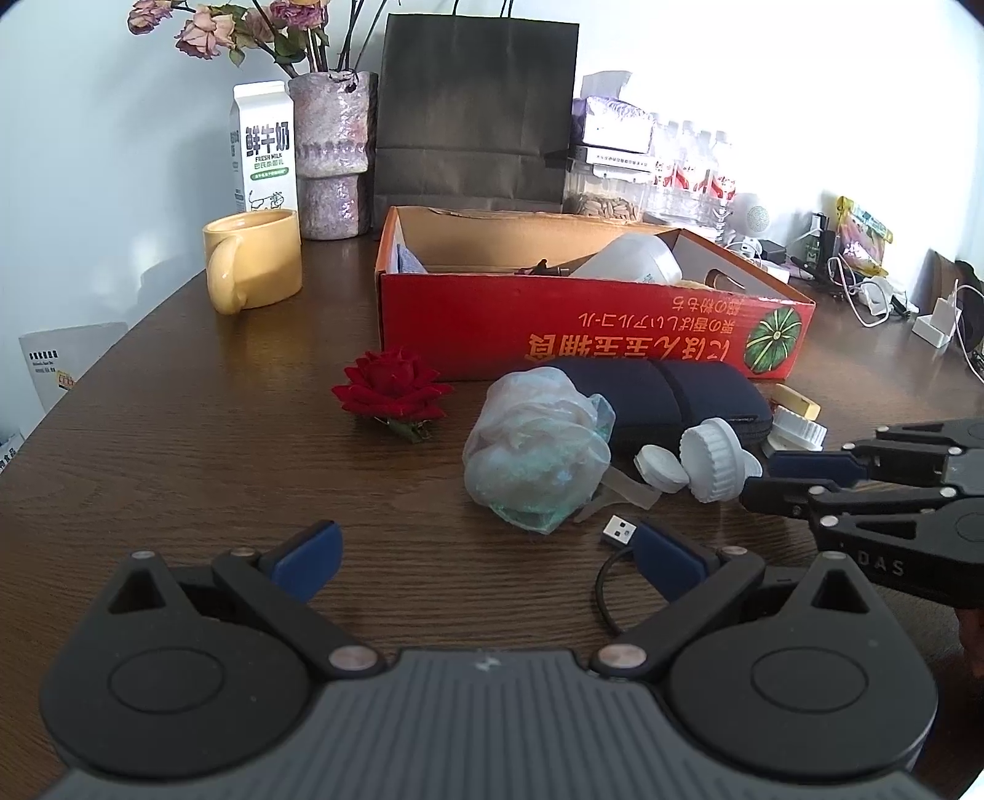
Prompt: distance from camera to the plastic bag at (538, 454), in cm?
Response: Around 17.4 cm.

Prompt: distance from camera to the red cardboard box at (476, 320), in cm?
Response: Around 26.0 cm.

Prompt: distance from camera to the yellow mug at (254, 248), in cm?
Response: Around 33.9 cm.

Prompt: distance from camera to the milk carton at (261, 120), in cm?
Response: Around 42.4 cm.

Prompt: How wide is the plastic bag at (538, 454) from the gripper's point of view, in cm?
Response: Somewhere near 5.6 cm.

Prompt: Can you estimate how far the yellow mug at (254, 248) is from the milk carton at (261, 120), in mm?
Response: Just about 239 mm.

